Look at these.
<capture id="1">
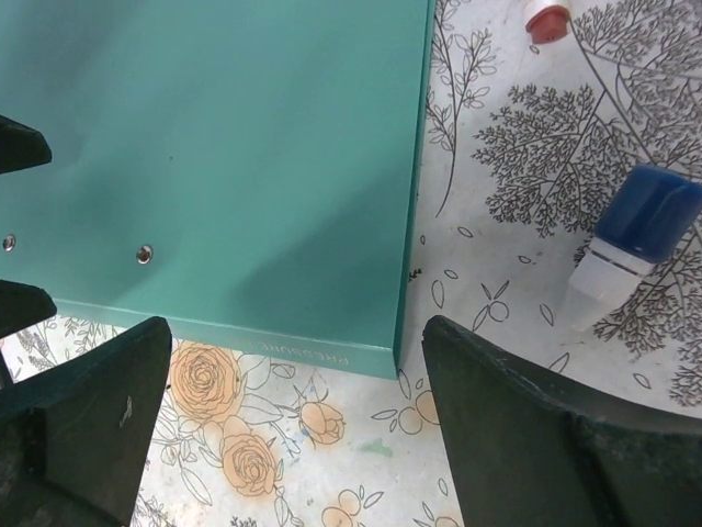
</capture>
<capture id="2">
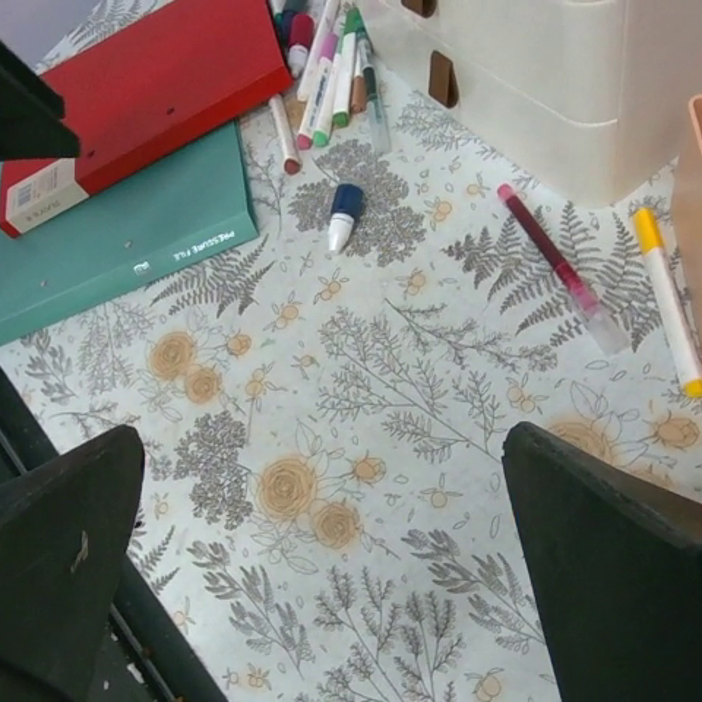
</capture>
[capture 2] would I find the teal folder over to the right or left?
Left

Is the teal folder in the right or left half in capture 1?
Left

